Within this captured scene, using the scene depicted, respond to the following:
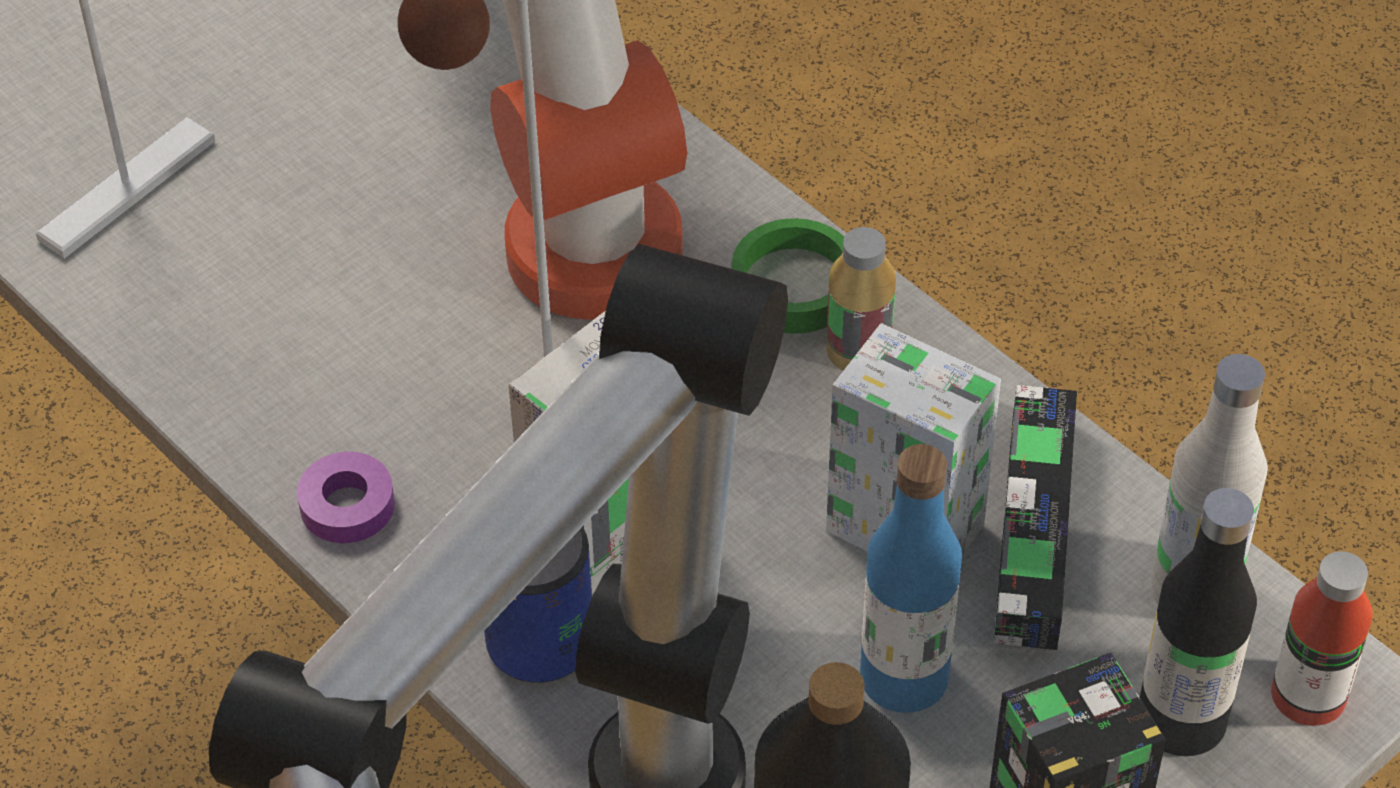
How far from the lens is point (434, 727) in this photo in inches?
115.02

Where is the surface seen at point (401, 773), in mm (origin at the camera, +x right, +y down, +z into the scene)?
(-302, 384, 2887)

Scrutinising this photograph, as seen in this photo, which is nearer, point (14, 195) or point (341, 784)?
point (341, 784)

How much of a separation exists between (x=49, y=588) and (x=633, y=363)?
5.318 feet

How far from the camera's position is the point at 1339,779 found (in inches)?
73.55

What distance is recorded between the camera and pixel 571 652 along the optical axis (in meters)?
1.903

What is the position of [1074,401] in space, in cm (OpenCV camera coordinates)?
(26.5, 0.5, 202.4)

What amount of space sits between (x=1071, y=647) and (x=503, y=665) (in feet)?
1.261

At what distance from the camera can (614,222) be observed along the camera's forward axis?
2086 mm

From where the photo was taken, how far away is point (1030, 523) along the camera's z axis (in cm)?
195.5

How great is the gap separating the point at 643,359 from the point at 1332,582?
19.86 inches

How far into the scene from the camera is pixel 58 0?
92.60 inches

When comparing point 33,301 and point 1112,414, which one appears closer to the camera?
point 33,301

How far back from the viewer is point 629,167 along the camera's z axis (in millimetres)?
2033

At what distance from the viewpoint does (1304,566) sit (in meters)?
3.043

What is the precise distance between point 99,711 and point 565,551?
4.024ft

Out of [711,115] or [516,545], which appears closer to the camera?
[516,545]

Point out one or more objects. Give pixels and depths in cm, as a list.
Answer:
- bottle (1323, 642): 182.2 cm
